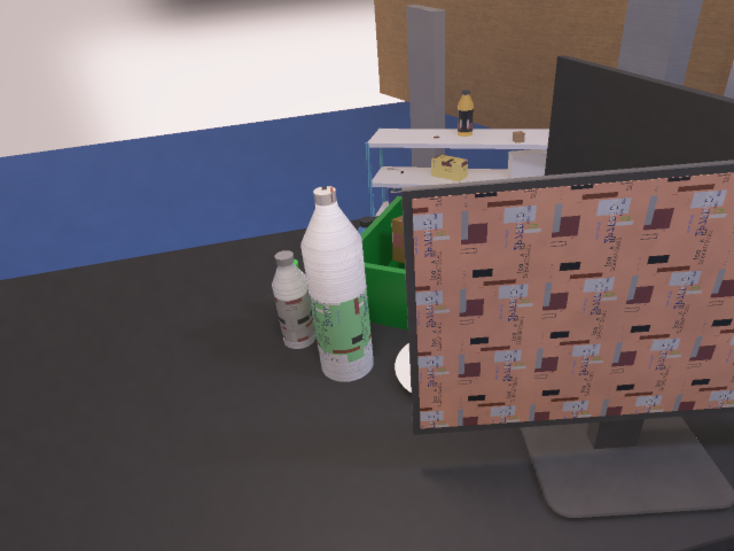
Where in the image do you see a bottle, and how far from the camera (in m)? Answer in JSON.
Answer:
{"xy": [337, 289], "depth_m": 0.724}

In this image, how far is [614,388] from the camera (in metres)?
0.590

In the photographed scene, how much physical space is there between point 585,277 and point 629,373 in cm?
15.3

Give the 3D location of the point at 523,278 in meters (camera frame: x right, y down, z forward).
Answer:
(0.156, 0.003, 0.507)

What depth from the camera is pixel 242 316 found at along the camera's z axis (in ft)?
3.266

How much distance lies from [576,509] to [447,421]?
0.176m

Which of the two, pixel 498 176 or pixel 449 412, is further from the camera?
pixel 498 176

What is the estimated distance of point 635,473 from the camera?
0.626 m

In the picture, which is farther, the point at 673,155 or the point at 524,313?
the point at 673,155

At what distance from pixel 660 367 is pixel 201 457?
0.600 meters

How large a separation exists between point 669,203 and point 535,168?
5.121ft

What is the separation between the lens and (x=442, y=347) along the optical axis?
552mm

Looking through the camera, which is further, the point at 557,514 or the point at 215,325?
the point at 215,325

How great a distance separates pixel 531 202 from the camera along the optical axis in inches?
18.26

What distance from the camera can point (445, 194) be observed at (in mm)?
459

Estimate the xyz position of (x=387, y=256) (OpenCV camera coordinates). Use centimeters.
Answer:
(4.3, -4.1, 109.6)

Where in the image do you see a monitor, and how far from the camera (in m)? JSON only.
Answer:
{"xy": [580, 327], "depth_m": 0.541}

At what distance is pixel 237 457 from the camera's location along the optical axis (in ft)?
2.322

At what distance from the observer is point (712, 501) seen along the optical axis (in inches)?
23.15
